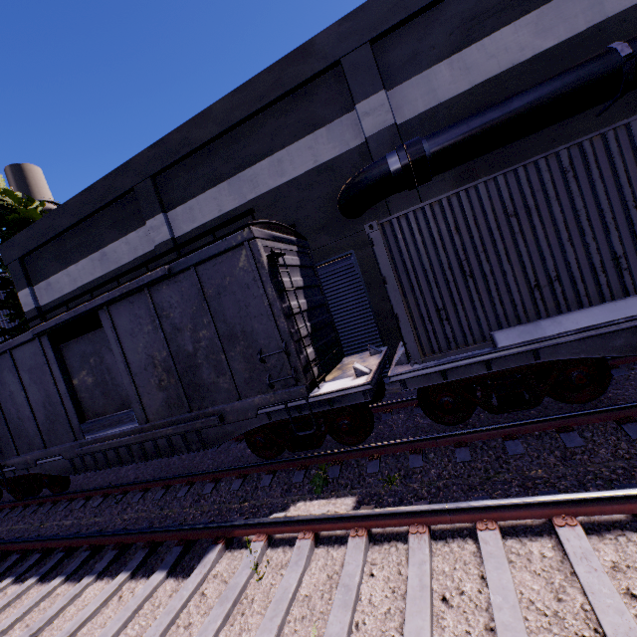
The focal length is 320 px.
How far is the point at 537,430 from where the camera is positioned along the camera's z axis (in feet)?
16.7

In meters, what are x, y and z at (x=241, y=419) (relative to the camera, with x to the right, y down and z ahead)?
(-1.60, 2.10, 6.61)

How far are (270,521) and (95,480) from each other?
913 centimetres

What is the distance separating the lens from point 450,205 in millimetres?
5203

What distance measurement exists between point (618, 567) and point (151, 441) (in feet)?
27.3

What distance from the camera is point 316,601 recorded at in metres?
3.51

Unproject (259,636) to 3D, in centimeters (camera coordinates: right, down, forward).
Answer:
(-60, 324, 324)

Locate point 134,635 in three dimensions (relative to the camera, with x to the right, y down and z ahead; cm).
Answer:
(-224, 386, 388)

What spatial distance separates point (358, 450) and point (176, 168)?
12.0m

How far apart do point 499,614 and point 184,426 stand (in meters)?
6.13

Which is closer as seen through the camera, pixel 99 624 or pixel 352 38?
pixel 99 624

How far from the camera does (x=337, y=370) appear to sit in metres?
7.44

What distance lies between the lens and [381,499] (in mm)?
4949

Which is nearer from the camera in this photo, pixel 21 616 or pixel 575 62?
pixel 21 616

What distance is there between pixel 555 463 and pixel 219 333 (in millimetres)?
5996

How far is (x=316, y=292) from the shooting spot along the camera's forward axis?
8.27 metres

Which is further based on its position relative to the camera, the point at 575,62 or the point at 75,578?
the point at 575,62

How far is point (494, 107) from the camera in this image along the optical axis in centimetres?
759

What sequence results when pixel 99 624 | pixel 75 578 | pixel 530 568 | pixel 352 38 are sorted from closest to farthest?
pixel 530 568, pixel 99 624, pixel 75 578, pixel 352 38

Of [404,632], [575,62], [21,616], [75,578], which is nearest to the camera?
[404,632]

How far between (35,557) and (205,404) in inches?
172

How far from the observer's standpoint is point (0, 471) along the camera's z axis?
9805 mm

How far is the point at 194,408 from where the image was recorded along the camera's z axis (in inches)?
276
